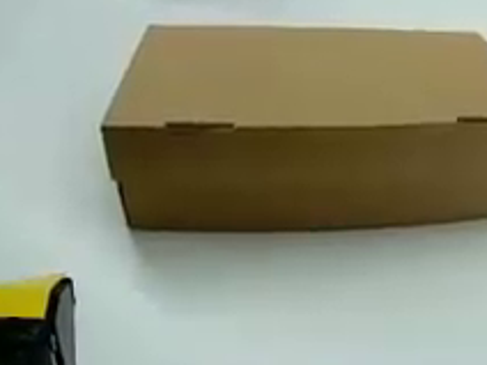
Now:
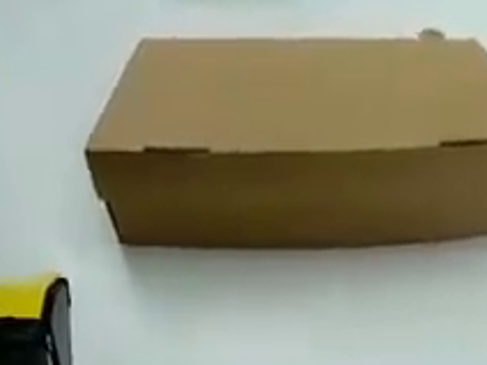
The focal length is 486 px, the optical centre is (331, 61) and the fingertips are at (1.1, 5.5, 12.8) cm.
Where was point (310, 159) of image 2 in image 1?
[328, 135]
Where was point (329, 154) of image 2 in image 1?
[347, 130]
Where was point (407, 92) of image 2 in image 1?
[416, 76]
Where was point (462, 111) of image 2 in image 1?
[472, 92]
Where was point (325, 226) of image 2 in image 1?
[336, 207]
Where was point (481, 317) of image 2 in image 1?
out of view
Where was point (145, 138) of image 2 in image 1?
[166, 114]
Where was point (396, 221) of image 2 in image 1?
[407, 202]
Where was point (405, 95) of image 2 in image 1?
[414, 78]
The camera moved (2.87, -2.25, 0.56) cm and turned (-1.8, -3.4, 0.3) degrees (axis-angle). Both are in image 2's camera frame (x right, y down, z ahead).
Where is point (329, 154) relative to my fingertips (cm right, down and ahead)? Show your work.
Match in image 1: (347, 130)
Lens distortion: small
Corrected for the turn = (347, 130) rotated by (1.8, 3.4, -0.3) degrees = (376, 115)
Parallax in x = 376 - 329 = 47 px
Pixels from centre = 376 - 331 = 45 px
Depth = (focal length × move right - pixels from centre × move ahead) / parallax = (486 × 2.87 - 45 × 0.56) / 47 = (1394.82 - 25.2) / 47 = 1369.62 / 47 = 29.1 cm
Right of the camera = (x - centre x) × depth / focal length = (329 - 331) × 29.1 / 486 = -0.1 cm
Down from the camera = (y - centre y) × depth / focal length = (154 - 61) × 29.1 / 486 = 5.6 cm
From the fingertips = (right, down, depth) - fingertips = (-0.1, 5.6, 29.1) - (1.1, 5.5, 12.8) = (-1.2, 0.1, 16.3) cm
If I closed now, would that point be between the fingertips? no
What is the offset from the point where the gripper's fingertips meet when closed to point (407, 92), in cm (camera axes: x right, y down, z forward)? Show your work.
Match in image 1: (416, 76)
Lens distortion: small
Corrected for the turn = (416, 76) rotated by (1.8, 3.4, -0.3) degrees = (446, 60)
Parallax in x = 446 - 407 = 39 px
Pixels from centre = 446 - 331 = 115 px
Depth = (focal length × move right - pixels from centre × move ahead) / parallax = (486 × 2.87 - 115 × 0.56) / 39 = (1394.82 - 64.4) / 39 = 1330.42 / 39 = 34.1 cm
Right of the camera = (x - centre x) × depth / focal length = (407 - 331) × 34.1 / 486 = 5.3 cm
Down from the camera = (y - centre y) × depth / focal length = (92 - 61) × 34.1 / 486 = 2.2 cm
From the fingertips = (right, down, depth) - fingertips = (5.3, 2.2, 34.1) - (1.1, 5.5, 12.8) = (4.2, -3.3, 21.3) cm
If I closed now, would that point be between the fingertips? no
